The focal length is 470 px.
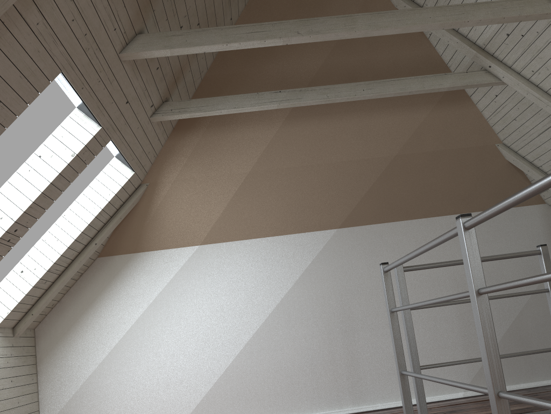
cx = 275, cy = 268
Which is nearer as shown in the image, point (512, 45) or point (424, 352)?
point (512, 45)

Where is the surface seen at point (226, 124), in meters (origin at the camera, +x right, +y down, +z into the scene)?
(-0.31, -0.92, 3.02)

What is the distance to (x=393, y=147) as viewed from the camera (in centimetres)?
321

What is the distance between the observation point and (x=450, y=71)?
3020mm

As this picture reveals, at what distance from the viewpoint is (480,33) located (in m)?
2.64

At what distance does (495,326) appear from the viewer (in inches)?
134

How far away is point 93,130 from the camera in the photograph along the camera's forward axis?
2320mm

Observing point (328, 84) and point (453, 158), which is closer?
point (328, 84)

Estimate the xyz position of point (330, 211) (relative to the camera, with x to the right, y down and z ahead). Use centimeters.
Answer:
(39, -41, 338)

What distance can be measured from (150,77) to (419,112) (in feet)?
5.73

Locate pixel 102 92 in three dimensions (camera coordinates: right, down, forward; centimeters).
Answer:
(-78, -80, 215)

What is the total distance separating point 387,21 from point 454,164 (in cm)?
146

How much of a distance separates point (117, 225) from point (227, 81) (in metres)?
1.22

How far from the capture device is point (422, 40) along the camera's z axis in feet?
9.57

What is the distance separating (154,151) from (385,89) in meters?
1.45

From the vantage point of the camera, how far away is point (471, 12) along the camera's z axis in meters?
2.16

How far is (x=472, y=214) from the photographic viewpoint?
11.5 feet

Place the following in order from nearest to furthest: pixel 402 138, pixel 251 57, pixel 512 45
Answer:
pixel 512 45, pixel 251 57, pixel 402 138

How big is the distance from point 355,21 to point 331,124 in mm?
983

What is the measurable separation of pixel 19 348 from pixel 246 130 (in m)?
2.01

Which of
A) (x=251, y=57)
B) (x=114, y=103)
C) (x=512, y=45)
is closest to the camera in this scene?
(x=114, y=103)

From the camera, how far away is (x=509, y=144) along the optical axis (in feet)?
10.7
